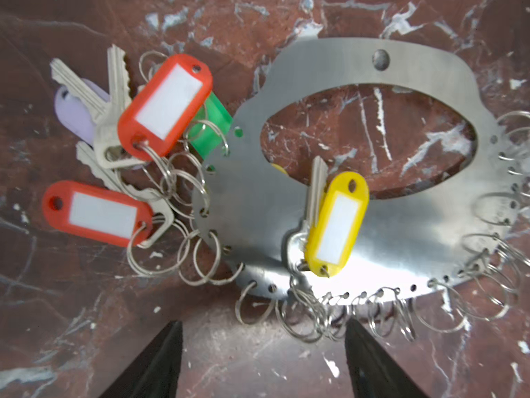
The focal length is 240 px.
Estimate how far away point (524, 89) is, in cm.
12.8
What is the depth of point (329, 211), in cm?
10.8
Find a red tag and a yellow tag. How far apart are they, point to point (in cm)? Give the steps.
Red tag: pixel (93, 213), depth ≈ 10.6 cm
Yellow tag: pixel (332, 236), depth ≈ 10.9 cm
Offset across the image ≈ 10.9 cm
Depth offset = 10.9 − 10.6 = 0.3 cm
Straight-line distance = √(offset across the image² + depth offset²) = √(10.9² + 0.3²) = 10.9 cm
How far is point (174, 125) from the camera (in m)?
0.100
